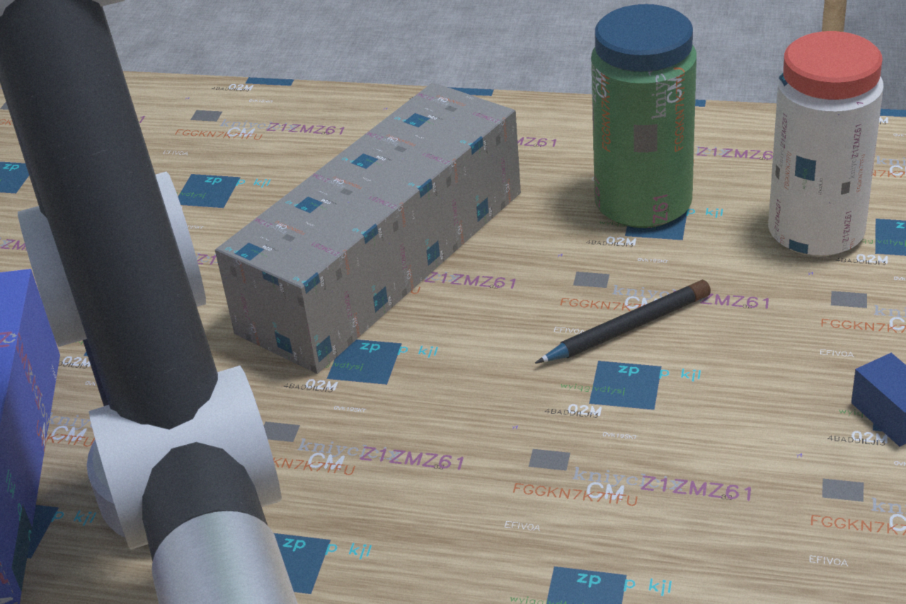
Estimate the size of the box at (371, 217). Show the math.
Physical size: about 22.7 cm
Opposite edges: (239, 335), (499, 104)
Apparent size = sqrt((499 - 239)^2 + (335 - 104)^2) = 348 px
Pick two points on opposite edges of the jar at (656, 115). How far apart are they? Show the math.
Physical size: about 6.3 cm
Opposite edges: (592, 115), (694, 115)
Apparent size = 694 - 592 = 102 px
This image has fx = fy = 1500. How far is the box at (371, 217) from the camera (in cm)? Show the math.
Depth = focal length * physical size / apparent size = 1500 * 22.7 / 348 = 97.8 cm
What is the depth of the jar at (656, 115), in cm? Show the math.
Depth = focal length * physical size / apparent size = 1500 * 6.3 / 102 = 92.6 cm
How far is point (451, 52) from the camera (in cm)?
246.4
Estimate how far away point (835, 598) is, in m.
0.74
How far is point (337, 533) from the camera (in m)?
0.80
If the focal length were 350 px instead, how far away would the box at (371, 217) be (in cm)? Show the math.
Depth = focal length * physical size / apparent size = 350 * 22.7 / 348 = 22.8 cm
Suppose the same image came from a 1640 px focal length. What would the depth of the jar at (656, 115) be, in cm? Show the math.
Depth = focal length * physical size / apparent size = 1640 * 6.3 / 102 = 101.3 cm
